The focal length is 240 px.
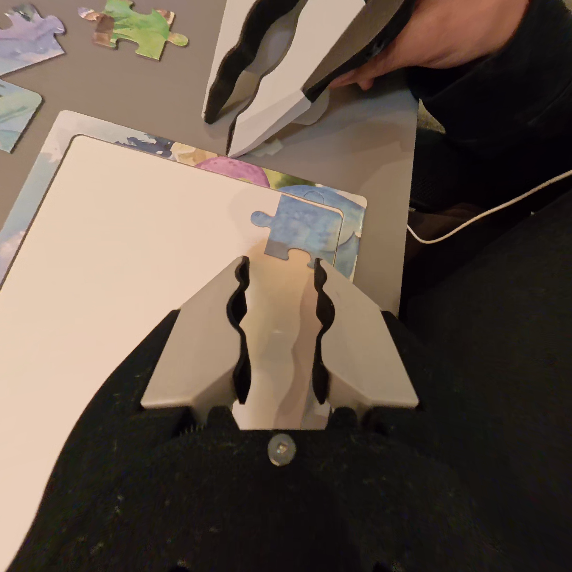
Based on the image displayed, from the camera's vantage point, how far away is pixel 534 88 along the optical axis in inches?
6.51

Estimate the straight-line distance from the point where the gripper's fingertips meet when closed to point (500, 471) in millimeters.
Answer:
124

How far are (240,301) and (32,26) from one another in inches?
9.86

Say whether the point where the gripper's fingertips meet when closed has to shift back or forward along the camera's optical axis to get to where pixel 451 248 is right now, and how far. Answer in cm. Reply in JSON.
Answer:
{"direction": "forward", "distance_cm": 3.5}

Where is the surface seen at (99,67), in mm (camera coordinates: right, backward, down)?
(-131, -169, -154)

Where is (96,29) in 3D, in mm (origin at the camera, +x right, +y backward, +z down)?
(-136, -172, -184)

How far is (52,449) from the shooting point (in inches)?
5.01

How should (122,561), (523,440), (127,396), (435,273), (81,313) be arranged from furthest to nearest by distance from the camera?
(435,273), (81,313), (523,440), (127,396), (122,561)

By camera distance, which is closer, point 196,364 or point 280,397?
point 196,364

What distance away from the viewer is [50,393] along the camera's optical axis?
132mm

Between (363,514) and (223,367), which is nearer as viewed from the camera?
(363,514)

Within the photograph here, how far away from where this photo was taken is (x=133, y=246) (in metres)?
0.151

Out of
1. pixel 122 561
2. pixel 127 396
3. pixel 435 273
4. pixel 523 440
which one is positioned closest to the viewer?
pixel 122 561

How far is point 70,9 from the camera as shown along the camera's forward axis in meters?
0.173

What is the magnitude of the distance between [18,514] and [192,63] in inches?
11.59

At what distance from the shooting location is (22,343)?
134mm

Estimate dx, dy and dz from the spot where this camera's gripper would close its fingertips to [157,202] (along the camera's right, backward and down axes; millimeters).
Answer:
(-84, -5, -40)

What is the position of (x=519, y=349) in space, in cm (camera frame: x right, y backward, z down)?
(11.5, -11.8, 3.1)

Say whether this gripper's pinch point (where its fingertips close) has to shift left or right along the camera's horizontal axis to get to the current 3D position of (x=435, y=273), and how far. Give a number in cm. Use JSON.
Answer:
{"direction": "right", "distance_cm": 11.0}

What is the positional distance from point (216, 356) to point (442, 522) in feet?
0.205

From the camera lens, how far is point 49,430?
129mm

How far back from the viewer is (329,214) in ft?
0.564

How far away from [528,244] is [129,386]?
7.87 inches

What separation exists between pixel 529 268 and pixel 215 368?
167 mm

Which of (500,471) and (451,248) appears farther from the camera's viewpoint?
(451,248)

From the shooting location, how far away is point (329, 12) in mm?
112

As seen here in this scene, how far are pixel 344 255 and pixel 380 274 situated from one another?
0.095 ft
